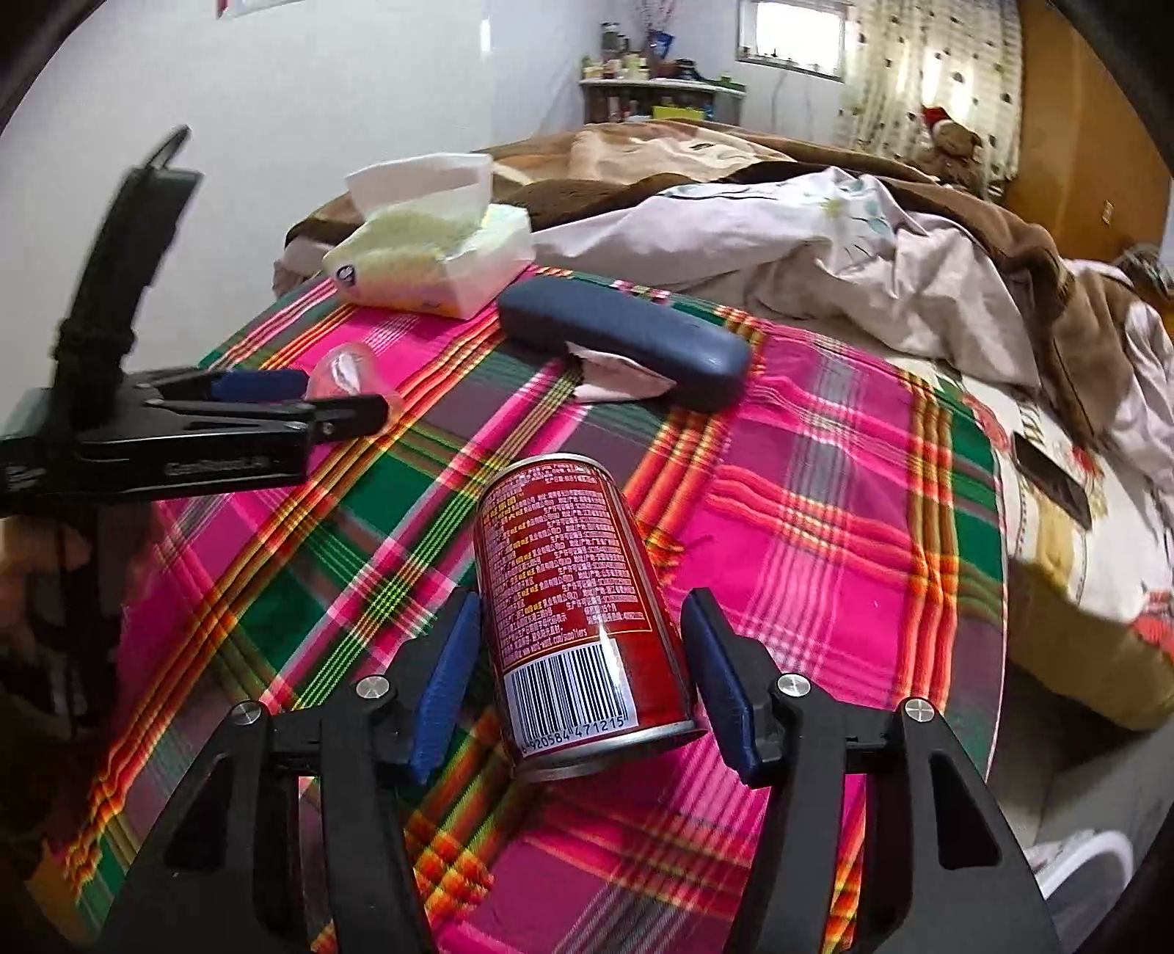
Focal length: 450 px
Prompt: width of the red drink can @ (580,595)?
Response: Probably around 46 millimeters.

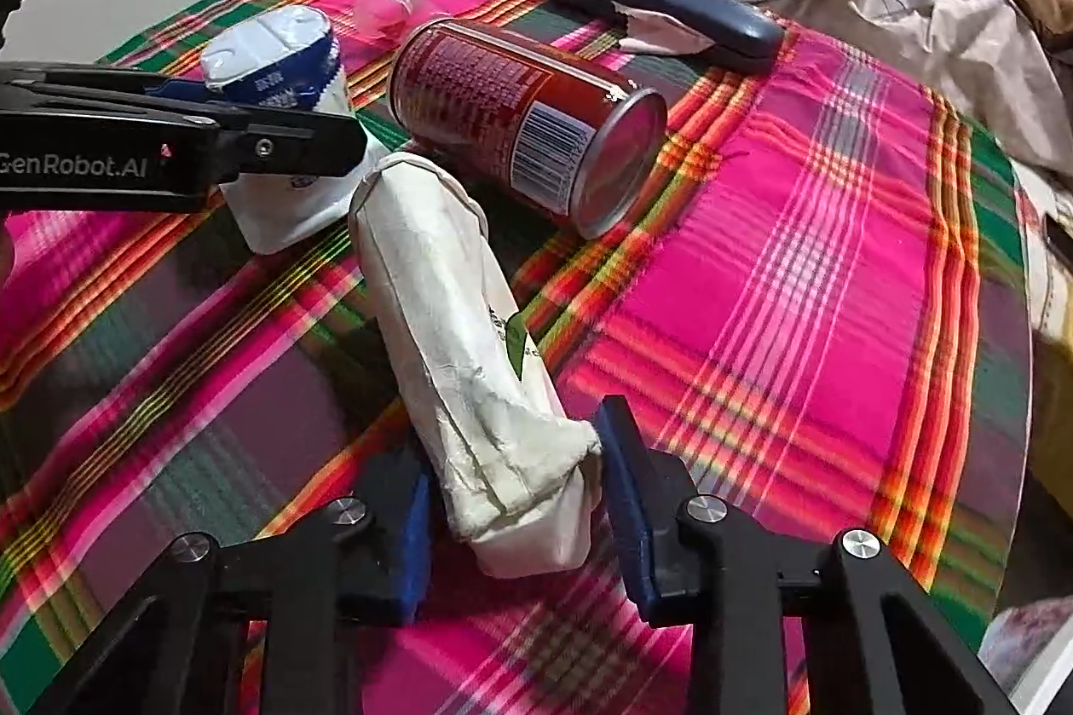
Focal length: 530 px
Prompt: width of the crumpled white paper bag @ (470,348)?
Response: Probably around 28 millimeters.

